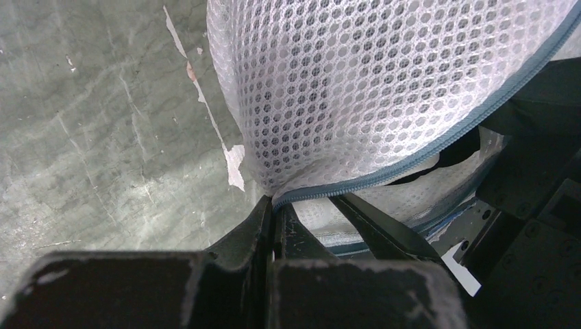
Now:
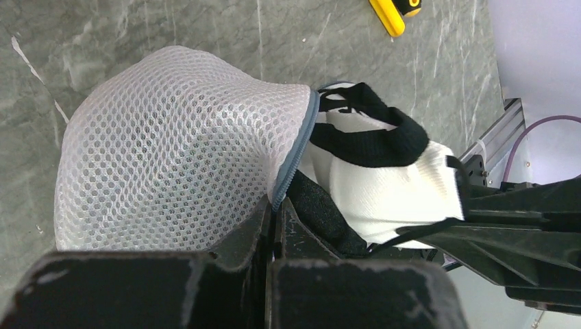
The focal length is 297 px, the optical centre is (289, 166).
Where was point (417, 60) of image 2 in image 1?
out of view
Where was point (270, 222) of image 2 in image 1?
on the gripper
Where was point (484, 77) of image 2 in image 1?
out of view
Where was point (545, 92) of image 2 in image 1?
out of view
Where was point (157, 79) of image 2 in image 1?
out of view
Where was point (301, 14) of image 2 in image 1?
out of view
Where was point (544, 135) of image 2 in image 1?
out of view
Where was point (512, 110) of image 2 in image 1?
out of view
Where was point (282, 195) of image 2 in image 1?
moved
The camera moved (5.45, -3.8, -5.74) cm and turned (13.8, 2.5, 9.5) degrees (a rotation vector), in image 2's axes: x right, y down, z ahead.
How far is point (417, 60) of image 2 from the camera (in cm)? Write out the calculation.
Same point in image 1: out of view, so can't triangulate
Depth by eye ≈ 39.1 cm
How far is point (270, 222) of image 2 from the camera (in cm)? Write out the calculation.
Same point in image 1: it moves with the camera, so can't triangulate
Depth by eye ≈ 10.5 cm
